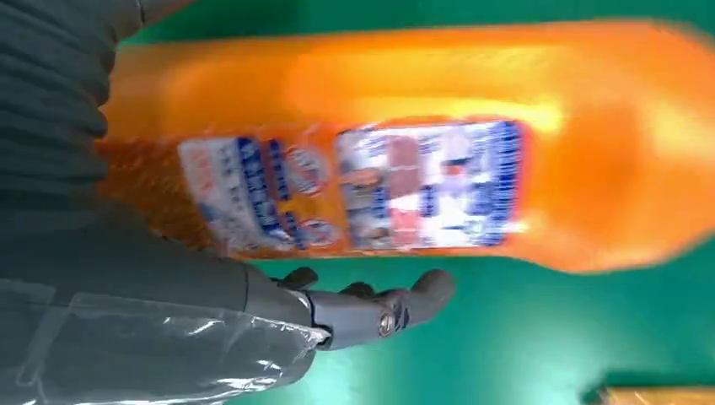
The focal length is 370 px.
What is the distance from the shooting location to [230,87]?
135 mm

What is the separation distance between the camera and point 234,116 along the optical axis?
0.445 feet

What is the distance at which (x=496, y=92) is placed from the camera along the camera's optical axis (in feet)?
0.417

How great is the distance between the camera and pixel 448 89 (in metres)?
0.128

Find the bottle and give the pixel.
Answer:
[405,152]

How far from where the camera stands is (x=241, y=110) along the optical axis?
0.135 metres

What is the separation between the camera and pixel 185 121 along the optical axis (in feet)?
0.447

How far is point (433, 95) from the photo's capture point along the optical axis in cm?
12.9

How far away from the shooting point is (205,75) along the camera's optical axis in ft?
0.443

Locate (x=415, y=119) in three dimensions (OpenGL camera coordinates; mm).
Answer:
(20, 31, -130)
